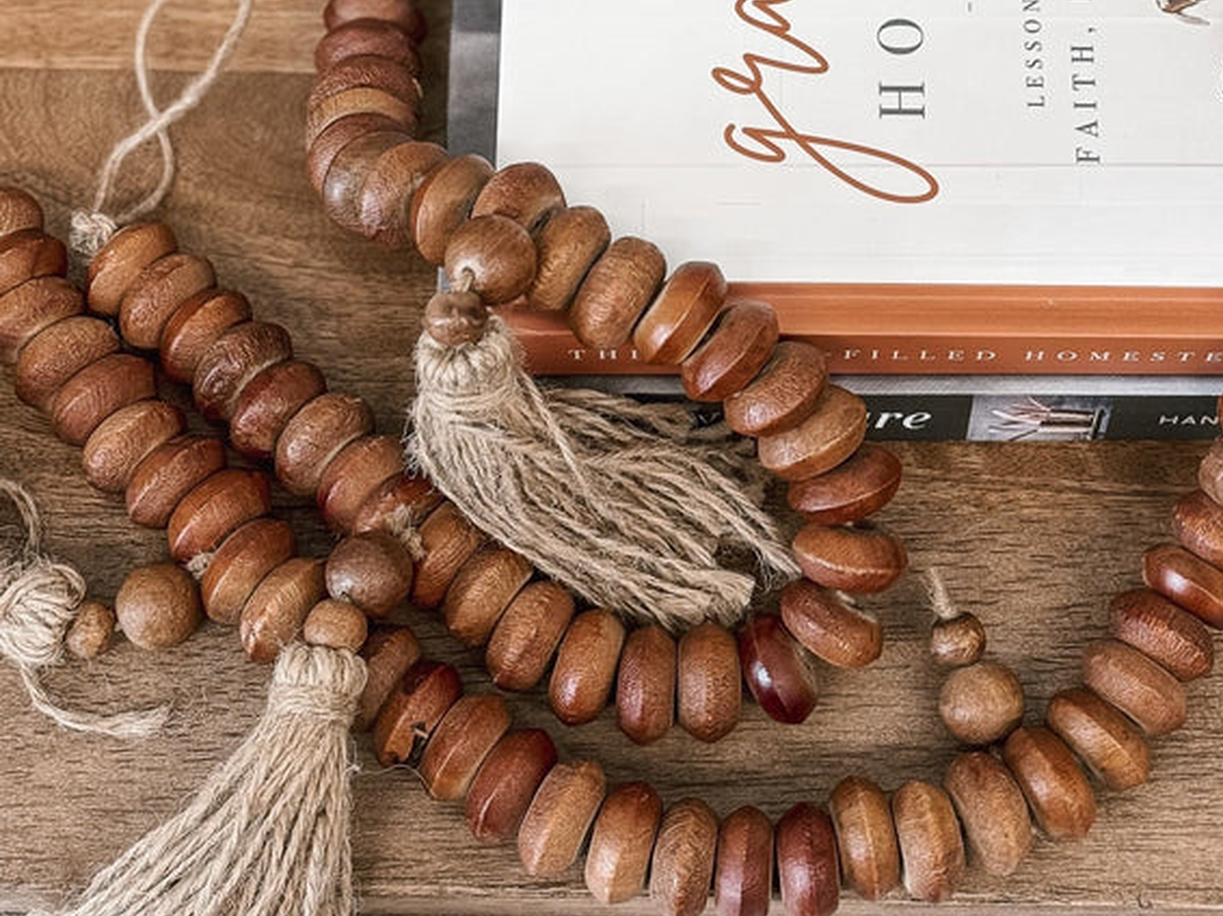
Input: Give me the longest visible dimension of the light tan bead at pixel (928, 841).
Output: About 2.0 cm.
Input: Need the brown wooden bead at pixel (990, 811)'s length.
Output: About 2.2 cm.
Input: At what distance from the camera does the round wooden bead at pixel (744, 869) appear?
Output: About 42.3 cm.
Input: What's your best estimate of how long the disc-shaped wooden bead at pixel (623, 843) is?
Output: 2.1 cm.
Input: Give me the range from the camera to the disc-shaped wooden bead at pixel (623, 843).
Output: That's 42.2 cm.
